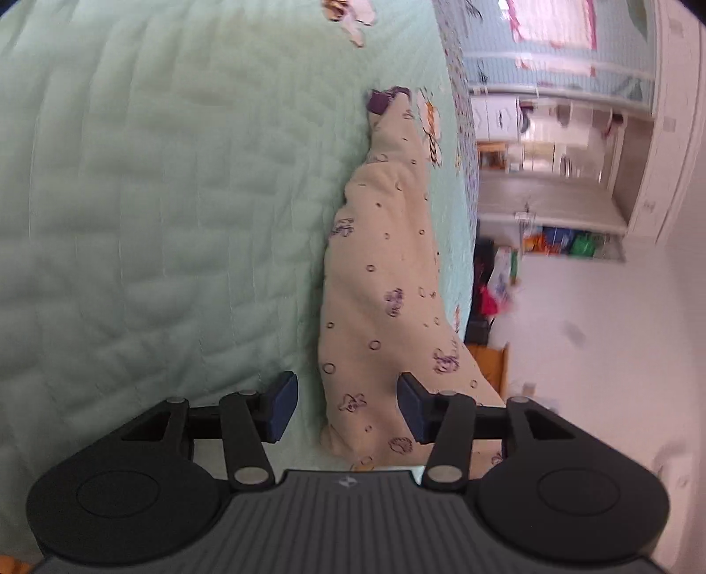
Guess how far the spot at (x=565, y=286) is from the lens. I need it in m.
About 2.226 m
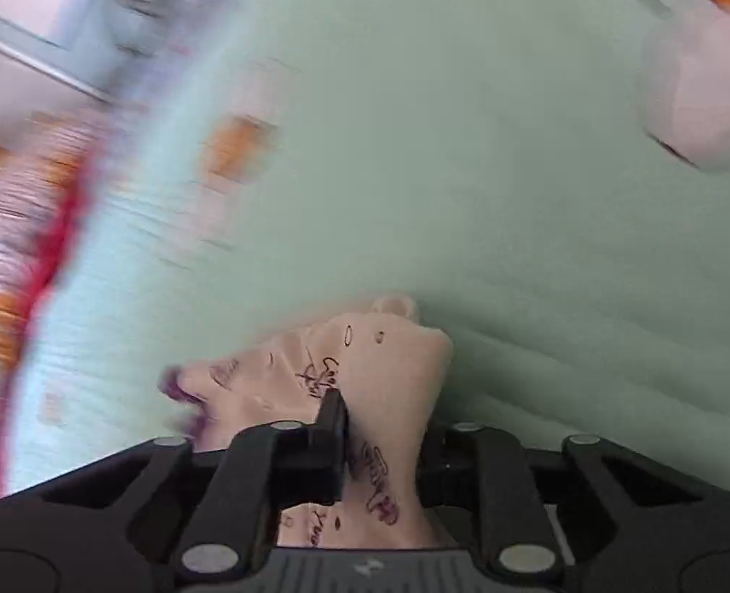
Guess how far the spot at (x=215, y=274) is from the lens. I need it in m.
About 0.365 m
